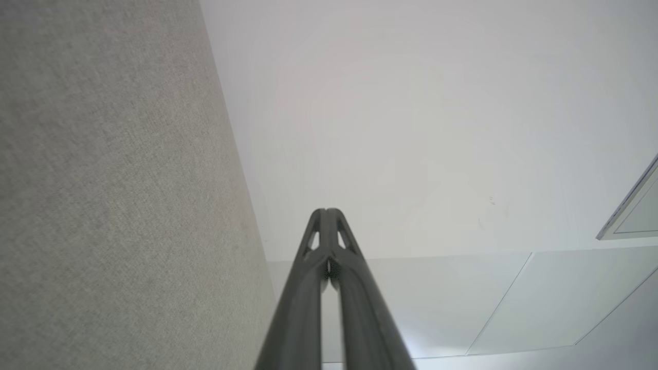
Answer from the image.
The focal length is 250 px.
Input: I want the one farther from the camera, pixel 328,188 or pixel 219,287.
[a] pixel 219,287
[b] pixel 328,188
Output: b
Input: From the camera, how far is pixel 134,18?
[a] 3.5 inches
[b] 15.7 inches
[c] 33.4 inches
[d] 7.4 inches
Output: d
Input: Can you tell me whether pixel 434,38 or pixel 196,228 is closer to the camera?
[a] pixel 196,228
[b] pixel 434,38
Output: a
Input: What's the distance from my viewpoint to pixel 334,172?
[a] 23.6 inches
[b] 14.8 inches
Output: a
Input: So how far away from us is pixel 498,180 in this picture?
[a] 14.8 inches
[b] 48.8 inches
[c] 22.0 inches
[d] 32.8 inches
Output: c
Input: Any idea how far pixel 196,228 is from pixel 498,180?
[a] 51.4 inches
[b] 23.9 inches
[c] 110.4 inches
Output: b
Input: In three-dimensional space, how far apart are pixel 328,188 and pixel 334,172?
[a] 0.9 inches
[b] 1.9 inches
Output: b
